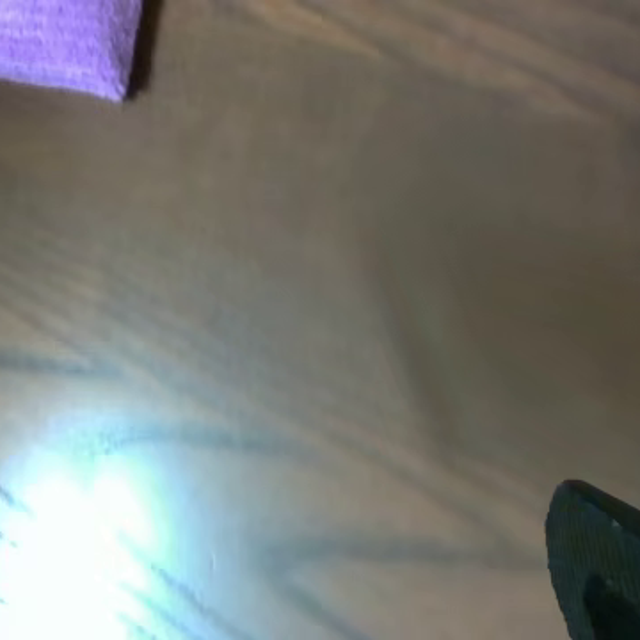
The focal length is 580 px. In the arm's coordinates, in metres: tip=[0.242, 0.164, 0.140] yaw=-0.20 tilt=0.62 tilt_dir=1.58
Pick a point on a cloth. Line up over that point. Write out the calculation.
Cloth: at (54, 43)
Going straight down, the gripper lands at: (313, 463)
Error right in the image ≈ -0.112 m
Error up in the image ≈ 0.184 m
Image right, in the arm's axes = (cos(yaw), sin(yaw)) = (cos(-0.20), sin(-0.20)) = (0.980, -0.199)
Image up, in the arm's axes = (-sin(yaw), cos(yaw)) = (0.199, 0.980)
Move = error right * image right + error up * image up = -0.112 * (0.980, -0.199) + 0.184 * (0.199, 0.980) = (-0.073, 0.203) m
Goal = tip + move = (0.242, 0.164) + (-0.073, 0.203) = (0.169, 0.367) m
Distance to move = sqrt((-0.073)^2 + 0.203^2) = 0.216 m
Already lined up (within 0.02 m)? 0.216 >= 0.02, so no
